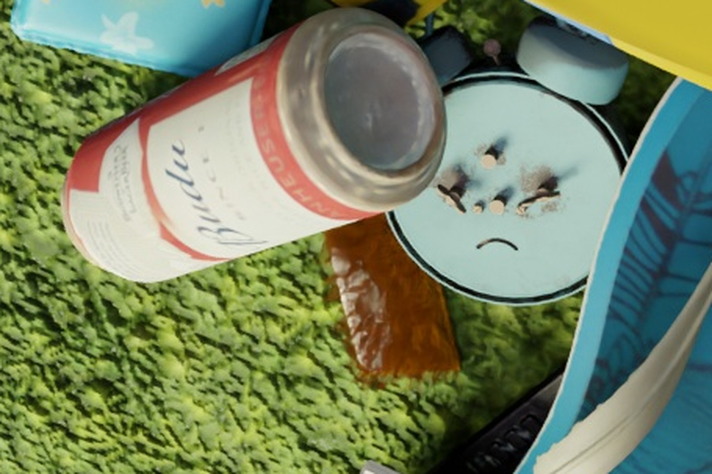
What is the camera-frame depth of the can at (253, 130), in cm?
51.3
